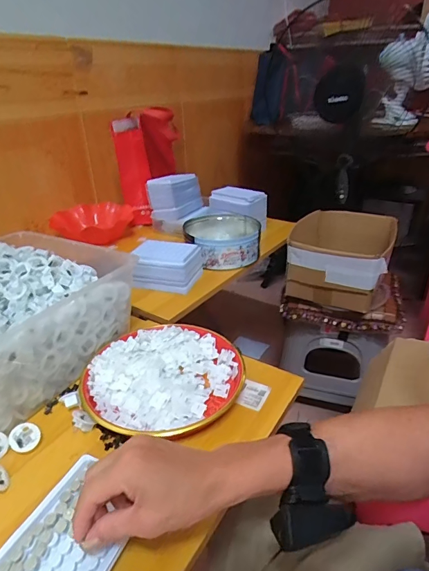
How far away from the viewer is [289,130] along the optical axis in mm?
1112

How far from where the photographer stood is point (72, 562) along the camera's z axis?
1.096 ft

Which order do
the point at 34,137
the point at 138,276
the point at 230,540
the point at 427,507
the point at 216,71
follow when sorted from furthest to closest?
the point at 216,71
the point at 34,137
the point at 138,276
the point at 230,540
the point at 427,507

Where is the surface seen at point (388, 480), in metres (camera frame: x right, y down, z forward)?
(0.161, 0.180, 0.357)

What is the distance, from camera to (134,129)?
34.34 inches

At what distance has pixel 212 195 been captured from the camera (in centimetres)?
98.5

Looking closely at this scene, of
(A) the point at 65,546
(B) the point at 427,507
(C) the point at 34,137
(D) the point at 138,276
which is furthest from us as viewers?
(C) the point at 34,137

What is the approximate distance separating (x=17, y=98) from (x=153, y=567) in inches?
32.74

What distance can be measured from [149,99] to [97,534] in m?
0.996

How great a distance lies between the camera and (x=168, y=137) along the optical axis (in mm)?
947

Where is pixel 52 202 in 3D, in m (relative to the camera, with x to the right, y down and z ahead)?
(-0.400, -0.207, 0.958)

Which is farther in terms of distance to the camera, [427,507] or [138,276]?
[138,276]

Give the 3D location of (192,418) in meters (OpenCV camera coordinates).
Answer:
(-0.027, 0.163, 0.474)

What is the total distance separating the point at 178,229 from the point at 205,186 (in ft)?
1.815

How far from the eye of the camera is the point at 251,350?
4.345 feet

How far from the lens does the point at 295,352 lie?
3.398 ft

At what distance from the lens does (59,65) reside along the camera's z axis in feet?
2.725

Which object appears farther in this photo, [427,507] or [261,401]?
[261,401]

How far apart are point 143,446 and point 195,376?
0.218 metres

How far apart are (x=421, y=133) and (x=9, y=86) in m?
1.071

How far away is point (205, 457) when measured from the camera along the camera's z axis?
1.144 ft

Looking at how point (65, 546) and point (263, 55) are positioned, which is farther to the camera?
point (263, 55)

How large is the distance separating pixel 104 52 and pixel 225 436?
0.883 metres
